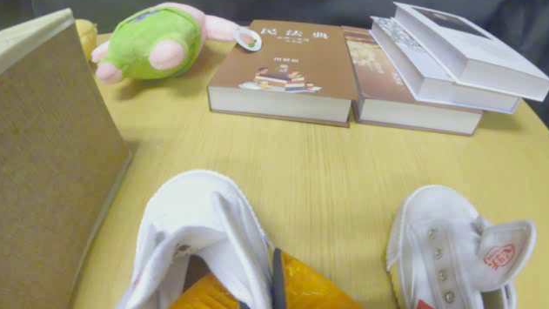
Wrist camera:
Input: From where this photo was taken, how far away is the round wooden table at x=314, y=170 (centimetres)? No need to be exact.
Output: Approximately 26 cm.
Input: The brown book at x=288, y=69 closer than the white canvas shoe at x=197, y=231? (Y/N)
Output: N.
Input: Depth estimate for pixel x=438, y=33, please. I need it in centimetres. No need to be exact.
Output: Approximately 29 cm.
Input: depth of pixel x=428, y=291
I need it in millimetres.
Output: Approximately 128 mm.
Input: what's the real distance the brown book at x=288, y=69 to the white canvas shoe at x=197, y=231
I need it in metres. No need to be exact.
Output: Approximately 0.26 m.
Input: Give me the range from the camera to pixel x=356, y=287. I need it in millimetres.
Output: Approximately 180 mm.
